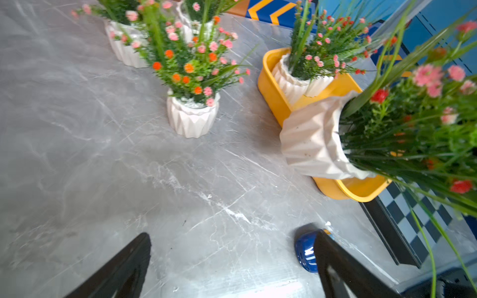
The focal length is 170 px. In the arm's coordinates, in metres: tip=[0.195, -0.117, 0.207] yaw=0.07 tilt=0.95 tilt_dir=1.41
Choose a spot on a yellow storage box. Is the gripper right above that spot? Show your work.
Yellow storage box: pixel (268, 85)
Where the gripper would land: (196, 235)
Error right in the image ≈ 0.128 m
Error up in the image ≈ 0.281 m
Image right, in the arm's axes = (cos(yaw), sin(yaw)) = (cos(0.07), sin(0.07)) = (0.998, 0.070)
Image up, in the arm's axes = (-sin(yaw), cos(yaw)) = (-0.070, 0.998)
Move = error right × image right + error up × image up = 0.128 × (0.998, 0.070) + 0.281 × (-0.070, 0.998) = (0.108, 0.289) m
New position = tip + move = (0.195, -0.117) + (0.108, 0.289) = (0.303, 0.172) m
Length of the move = √(0.108² + 0.289²) = 0.309 m
Lined up (within 0.02 m)? 0.309 ≥ 0.02, so no
